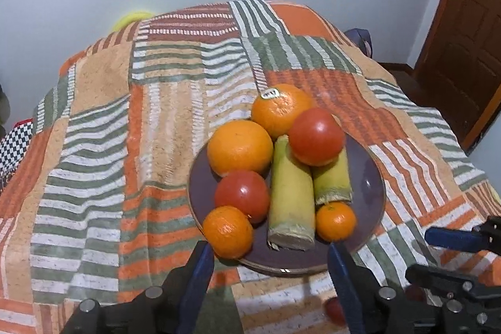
Is the horizontal gap from the striped patchwork cloth @ (93,216) to the left edge bigger than half the image width? -> no
Reading the photo left to right like a line of English text, do you come to the purple plate @ (368,185) after or before the photo's centre? -> after
Pulling the purple plate @ (368,185) toward the side edge of the photo it's closest to: left or right? -> right
